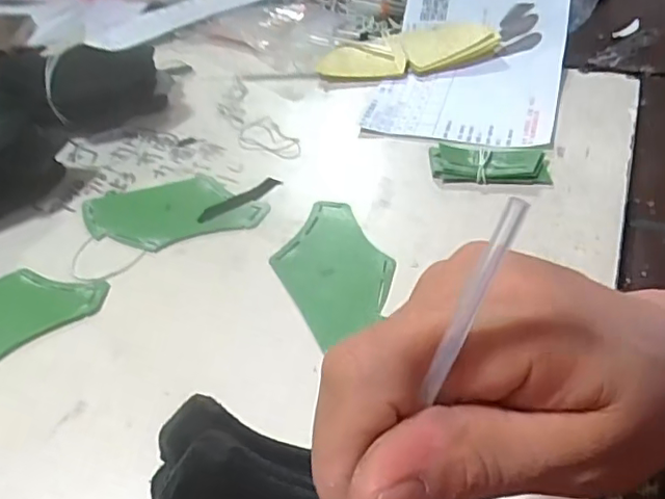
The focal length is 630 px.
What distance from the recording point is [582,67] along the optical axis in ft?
1.750

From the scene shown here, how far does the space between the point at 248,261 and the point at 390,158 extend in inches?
5.28

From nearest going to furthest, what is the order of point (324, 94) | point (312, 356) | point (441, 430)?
point (441, 430) < point (312, 356) < point (324, 94)

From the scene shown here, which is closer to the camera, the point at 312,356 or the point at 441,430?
the point at 441,430

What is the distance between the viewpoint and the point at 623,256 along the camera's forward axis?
37.7cm

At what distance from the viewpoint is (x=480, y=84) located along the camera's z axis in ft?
1.738

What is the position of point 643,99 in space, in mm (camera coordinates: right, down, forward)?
(241, -116, 486)

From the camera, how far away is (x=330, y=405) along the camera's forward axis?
13.6 cm

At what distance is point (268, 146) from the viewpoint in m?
0.497

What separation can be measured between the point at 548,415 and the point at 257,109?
0.429 m

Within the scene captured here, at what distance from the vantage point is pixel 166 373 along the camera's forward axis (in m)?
0.350

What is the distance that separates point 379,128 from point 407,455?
388mm

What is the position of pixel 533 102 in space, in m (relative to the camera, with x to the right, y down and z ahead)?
(0.157, -0.114, 0.488)

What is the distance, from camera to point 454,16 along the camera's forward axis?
1.883 feet

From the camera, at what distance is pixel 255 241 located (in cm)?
41.8

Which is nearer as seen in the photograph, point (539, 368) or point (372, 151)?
point (539, 368)

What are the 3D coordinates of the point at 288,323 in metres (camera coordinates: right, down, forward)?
(-0.026, 0.043, 0.365)

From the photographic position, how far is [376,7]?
24.38 inches

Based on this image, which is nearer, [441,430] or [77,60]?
[441,430]

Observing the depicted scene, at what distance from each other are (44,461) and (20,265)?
157mm

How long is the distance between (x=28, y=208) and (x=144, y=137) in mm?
107

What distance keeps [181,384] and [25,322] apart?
11.6 centimetres

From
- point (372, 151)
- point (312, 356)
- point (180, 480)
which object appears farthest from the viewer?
point (372, 151)
